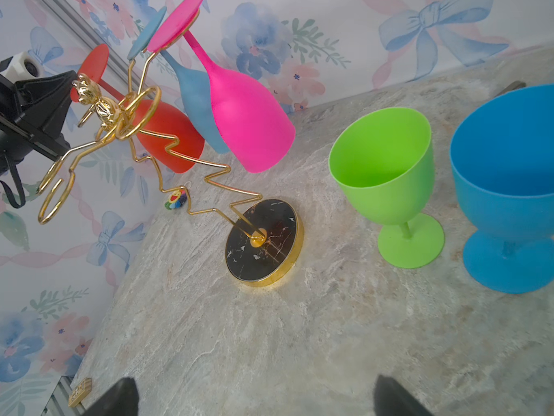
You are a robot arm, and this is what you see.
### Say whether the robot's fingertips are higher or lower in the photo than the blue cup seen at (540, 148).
Lower.

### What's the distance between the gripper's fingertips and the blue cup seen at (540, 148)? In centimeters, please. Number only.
26.6

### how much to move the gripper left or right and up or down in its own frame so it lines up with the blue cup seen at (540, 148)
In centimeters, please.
21.6 right, then 5.1 up

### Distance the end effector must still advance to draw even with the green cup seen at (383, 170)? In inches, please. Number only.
8.8

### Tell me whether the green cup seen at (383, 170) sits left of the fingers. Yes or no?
No.

